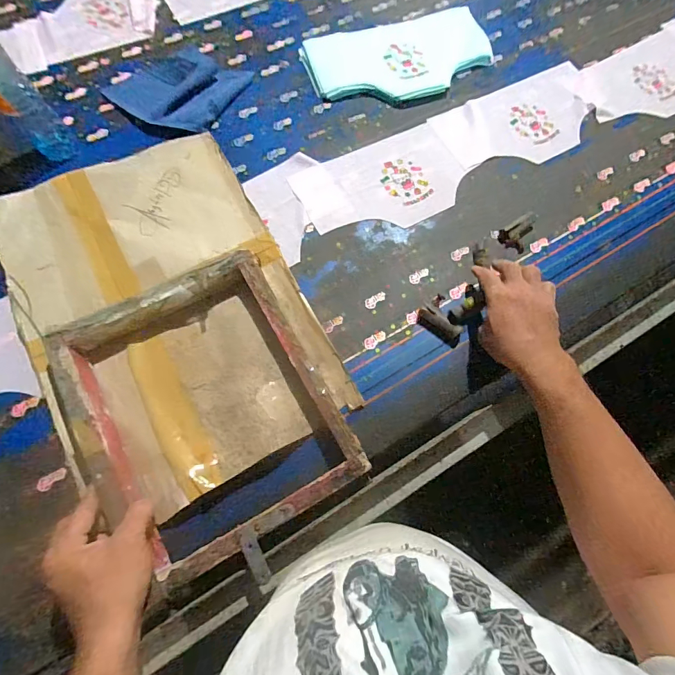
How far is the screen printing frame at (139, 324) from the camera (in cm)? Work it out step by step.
Opposite edges: (116, 304), (264, 585)
Real size ≈ 38.8 cm
Size in pixels = sqrt((264 - 116)^2 + (585 - 304)^2) = 318 px
Focal length ≈ 390 px
Depth = focal length * real size / size in pixels = 390 * 38.8 / 318 = 47.6 cm
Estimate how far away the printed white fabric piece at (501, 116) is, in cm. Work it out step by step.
Opposite edges: (434, 130), (578, 72)
Real size ≈ 27.1 cm
Size in pixels = sqrt((578 - 434)^2 + (130 - 72)^2) = 155 px
Depth = focal length * real size / size in pixels = 390 * 27.1 / 155 = 68.2 cm
